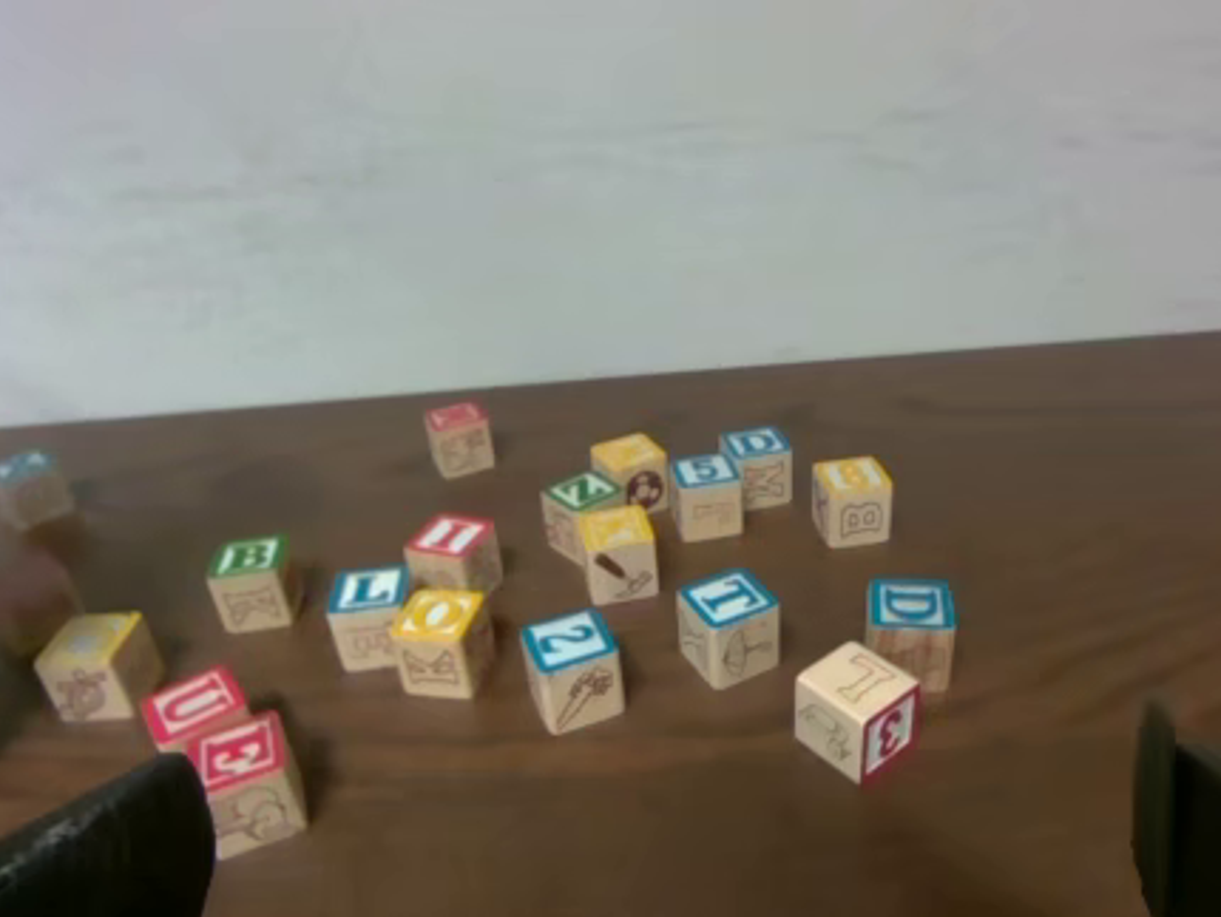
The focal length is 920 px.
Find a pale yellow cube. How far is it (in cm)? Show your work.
Pixel: (97, 665)
Edges: (77, 620), (125, 717)
Span in the image = √((125 - 77)² + (717 - 620)²) = 108 px
True span ≈ 4.3 cm
Depth = focal length × true span / span in the image = 920 × 4.3 / 108 = 36.6 cm
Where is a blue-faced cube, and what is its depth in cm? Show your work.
Pixel: (728, 623)
Edges: (679, 645), (779, 612)
Span in the image = √((779 - 679)² + (645 - 612)²) = 105 px
True span ≈ 4.2 cm
Depth = focal length × true span / span in the image = 920 × 4.2 / 105 = 36.8 cm
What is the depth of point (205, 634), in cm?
40.5
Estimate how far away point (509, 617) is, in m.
0.401
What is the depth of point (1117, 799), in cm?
29.7
